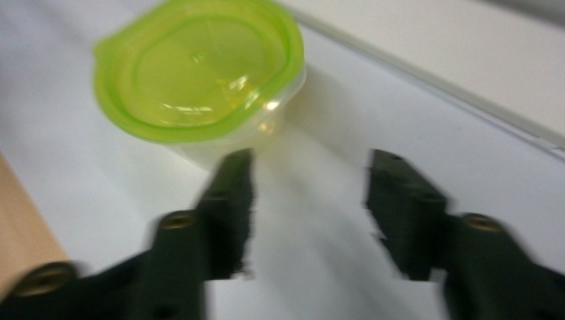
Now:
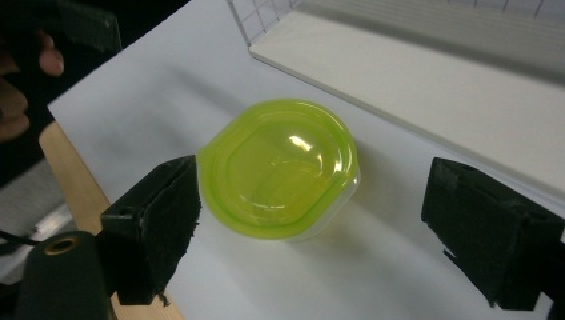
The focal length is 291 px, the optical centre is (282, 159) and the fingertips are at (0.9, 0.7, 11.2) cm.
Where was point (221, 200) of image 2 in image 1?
[121, 101]
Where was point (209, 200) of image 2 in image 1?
[103, 99]
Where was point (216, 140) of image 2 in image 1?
[125, 31]
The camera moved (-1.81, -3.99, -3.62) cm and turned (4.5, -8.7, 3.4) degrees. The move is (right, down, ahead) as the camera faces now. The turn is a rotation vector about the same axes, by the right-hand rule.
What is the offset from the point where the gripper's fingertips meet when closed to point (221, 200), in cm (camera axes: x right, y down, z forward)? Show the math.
In image 1: (121, 101)
Lens distortion: small
With the camera's turn undone = (121, 101) rotated by (-4.5, 8.7, -3.4) degrees = (174, 135)
Disparity in y = 135 - 200 = -65 px
Pixels from centre = 135 - 159 = -24 px
Depth = (focal length × move down - pixels from centre × move ahead) / disparity = (291 × (-3.99) - (-24) × (-3.62)) / (-65) = (-1161.09 - 86.88) / (-65) = -1247.97 / (-65) = 19.2 cm
Right of the camera = (x - centre x) × depth / focal length = (221 - 282) × 19.2 / 291 = -4.0 cm
Down from the camera = (y - centre y) × depth / focal length = (200 - 159) × 19.2 / 291 = 2.7 cm
Offset = (right, down, depth) - fingertips = (-4.0, 2.7, 19.2) - (0.9, 0.7, 11.2) = (-4.9, 2.0, 8.0) cm
Between the fingers? no
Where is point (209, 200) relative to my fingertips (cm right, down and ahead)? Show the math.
In image 1: (103, 99)
Lens distortion: small
With the camera's turn undone = (103, 99) rotated by (-4.5, 8.7, -3.4) degrees = (158, 135)
Disparity in y = 135 - 200 = -65 px
Pixels from centre = 135 - 159 = -24 px
Depth = (focal length × move down - pixels from centre × move ahead) / disparity = (291 × (-3.99) - (-24) × (-3.62)) / (-65) = (-1161.09 - 86.88) / (-65) = -1247.97 / (-65) = 19.2 cm
Right of the camera = (x - centre x) × depth / focal length = (209 - 282) × 19.2 / 291 = -4.8 cm
Down from the camera = (y - centre y) × depth / focal length = (200 - 159) × 19.2 / 291 = 2.7 cm
Offset = (right, down, depth) - fingertips = (-4.8, 2.7, 19.2) - (0.9, 0.7, 11.2) = (-5.7, 2.0, 8.0) cm
Between the fingers? no
